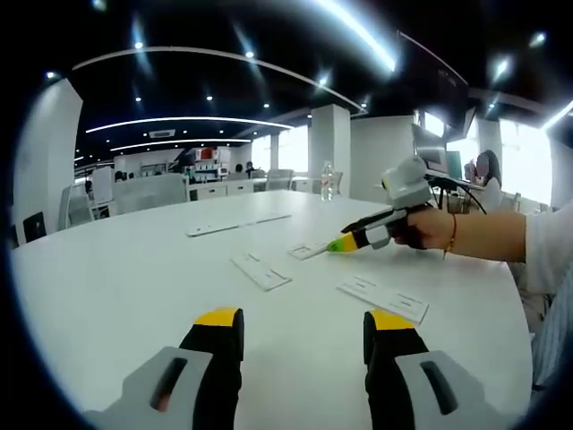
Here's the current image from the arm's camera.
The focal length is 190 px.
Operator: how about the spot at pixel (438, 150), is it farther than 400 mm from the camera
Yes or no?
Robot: yes
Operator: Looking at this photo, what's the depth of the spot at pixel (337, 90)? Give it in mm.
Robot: 3300 mm
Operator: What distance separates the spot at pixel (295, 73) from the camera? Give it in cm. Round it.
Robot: 245 cm
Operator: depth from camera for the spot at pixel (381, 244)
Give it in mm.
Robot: 274 mm
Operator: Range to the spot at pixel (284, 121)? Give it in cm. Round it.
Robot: 520 cm
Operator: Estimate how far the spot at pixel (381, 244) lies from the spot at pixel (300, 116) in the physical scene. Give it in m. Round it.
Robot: 5.58 m
